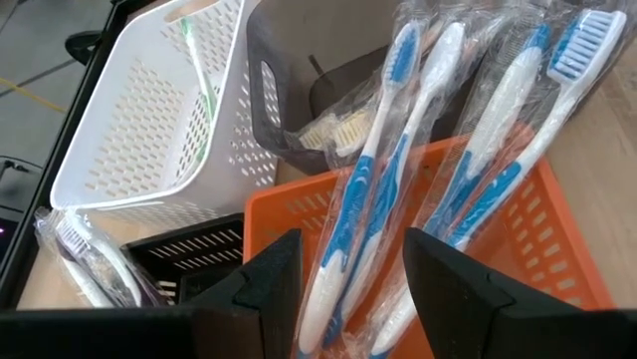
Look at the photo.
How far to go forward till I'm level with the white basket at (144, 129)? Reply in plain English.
Depth-wise, along the approach, the white basket at (144, 129) lies in front of the fingers by 20.4 centimeters.
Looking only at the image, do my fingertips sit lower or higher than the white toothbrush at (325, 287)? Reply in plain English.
In the image, the fingertips appear higher than the white toothbrush at (325, 287).
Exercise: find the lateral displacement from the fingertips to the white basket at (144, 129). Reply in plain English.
The lateral offset of the white basket at (144, 129) from the gripper fingertips is 17.7 centimeters to the left.
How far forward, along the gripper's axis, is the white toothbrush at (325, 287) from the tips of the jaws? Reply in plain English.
Only counting the approach direction, the white toothbrush at (325, 287) is forward of the fingertip plane by 3.9 centimeters.
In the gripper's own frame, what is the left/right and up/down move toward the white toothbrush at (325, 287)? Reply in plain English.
To center the white toothbrush at (325, 287) on the tool axis, the gripper moves 0.8 centimeters to the left and 5.0 centimeters down.
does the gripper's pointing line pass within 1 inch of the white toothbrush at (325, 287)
No
